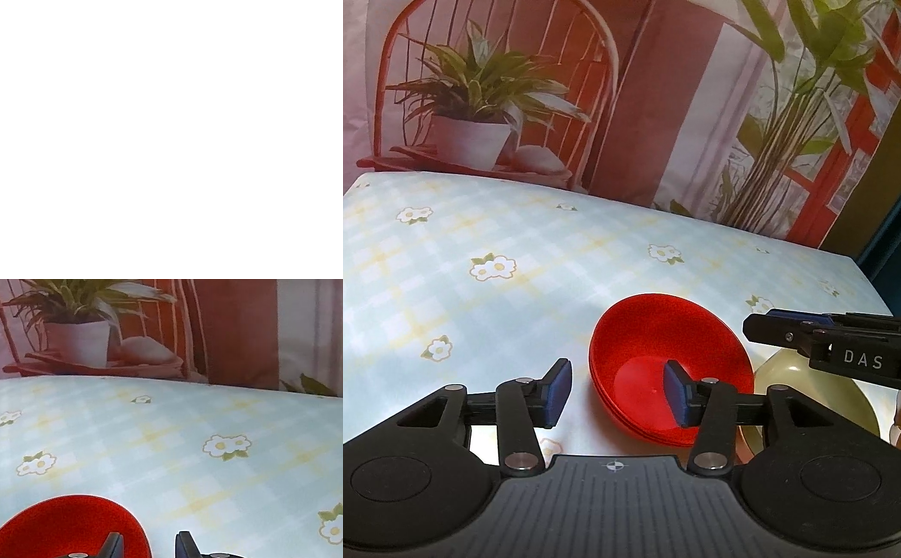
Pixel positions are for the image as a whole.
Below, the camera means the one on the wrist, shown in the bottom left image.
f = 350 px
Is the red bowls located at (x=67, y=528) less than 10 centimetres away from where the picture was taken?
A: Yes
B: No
B
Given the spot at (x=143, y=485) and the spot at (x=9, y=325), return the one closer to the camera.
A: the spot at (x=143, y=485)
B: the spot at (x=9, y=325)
A
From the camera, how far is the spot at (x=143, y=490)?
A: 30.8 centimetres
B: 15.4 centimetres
A
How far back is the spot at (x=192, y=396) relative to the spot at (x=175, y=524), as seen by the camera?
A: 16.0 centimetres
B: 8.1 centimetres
A
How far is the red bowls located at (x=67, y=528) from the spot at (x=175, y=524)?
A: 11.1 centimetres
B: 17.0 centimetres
A
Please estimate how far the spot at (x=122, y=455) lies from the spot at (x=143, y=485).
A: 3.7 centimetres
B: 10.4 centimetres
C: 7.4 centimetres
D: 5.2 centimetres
D
